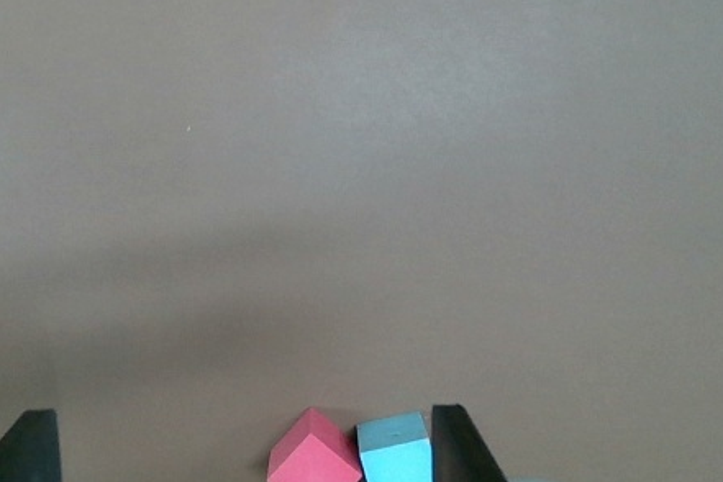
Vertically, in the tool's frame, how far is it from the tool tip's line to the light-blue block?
down by 20.9 centimetres
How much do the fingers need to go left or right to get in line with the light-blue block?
right by 10.4 centimetres
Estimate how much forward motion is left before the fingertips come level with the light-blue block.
36.4 centimetres
